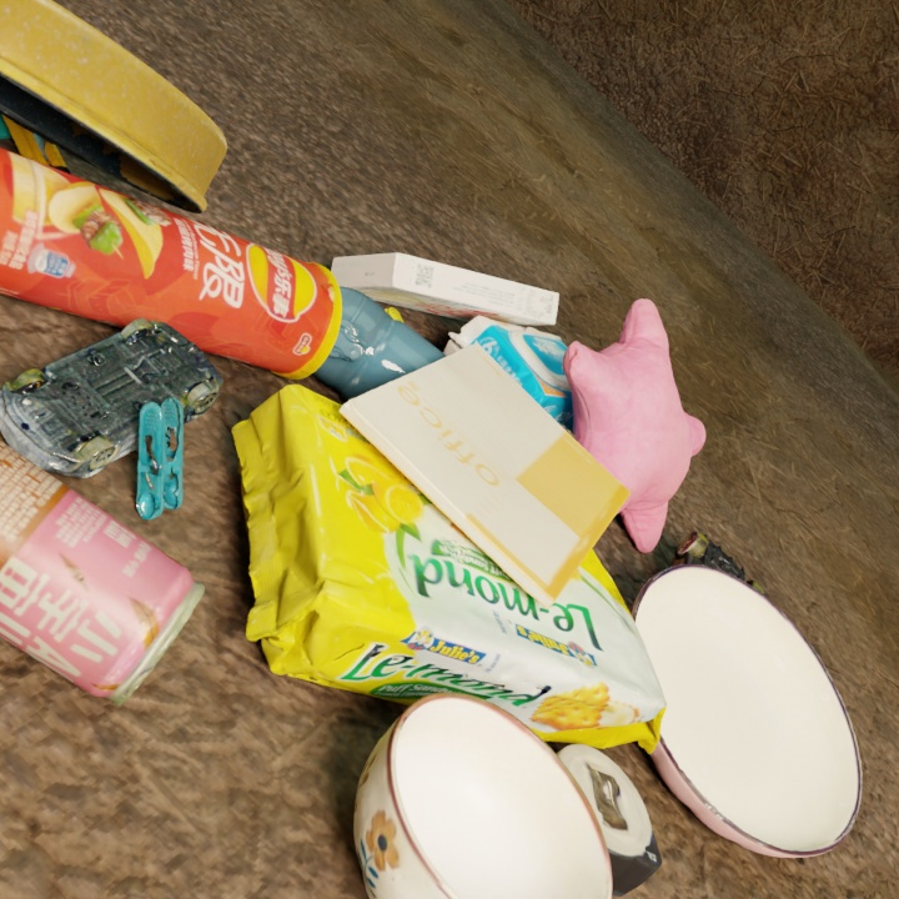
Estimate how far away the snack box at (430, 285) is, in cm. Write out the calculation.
Endpoints: (330, 265), (557, 315)
True size ~ 17.5 cm
Size in pixels = sqrt((557 - 330)**2 + (315 - 265)**2) = 232 px
Focal length ~ 1150 px
Distance from the camera = focal length * true size / size in pixels = 1150 * 17.5 / 232 = 86.7 cm
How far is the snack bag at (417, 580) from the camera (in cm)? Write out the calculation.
Endpoints: (241, 489), (657, 736)
True size ~ 25.0 cm
Size in pixels = sqrt((657 - 241)**2 + (736 - 489)**2) = 484 px
Distance from the camera = focal length * true size / size in pixels = 1150 * 25.0 / 484 = 59.4 cm
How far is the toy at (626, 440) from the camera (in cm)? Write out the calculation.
Endpoints: (573, 342), (655, 549)
True size ~ 16.4 cm
Size in pixels = sqrt((655 - 573)**2 + (549 - 342)**2) = 223 px
Distance from the camera = focal length * true size / size in pixels = 1150 * 16.4 / 223 = 84.6 cm
